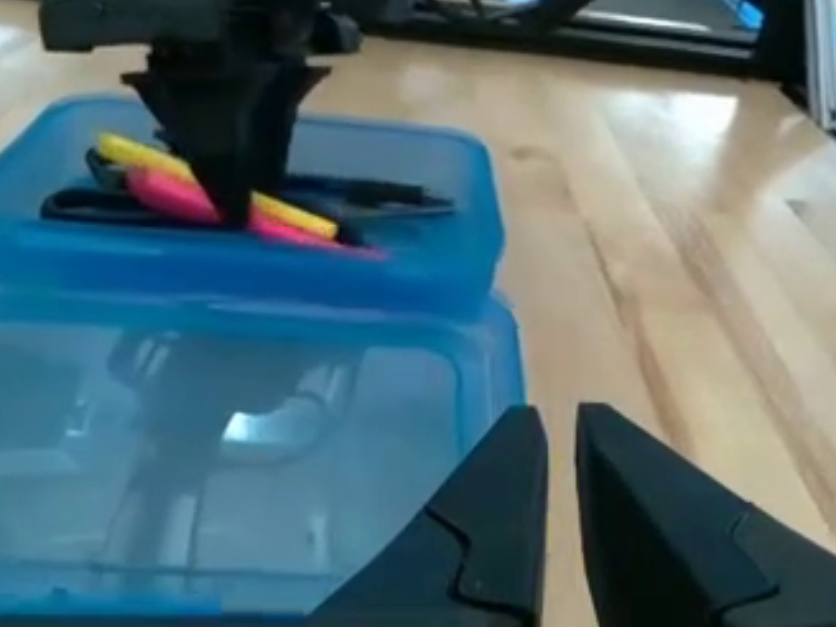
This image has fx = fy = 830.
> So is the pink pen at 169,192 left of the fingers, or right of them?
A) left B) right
A
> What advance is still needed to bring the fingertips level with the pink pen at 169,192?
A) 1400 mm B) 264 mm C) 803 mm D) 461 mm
B
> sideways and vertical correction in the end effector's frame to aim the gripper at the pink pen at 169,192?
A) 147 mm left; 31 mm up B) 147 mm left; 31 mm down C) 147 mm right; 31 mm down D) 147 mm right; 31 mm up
B
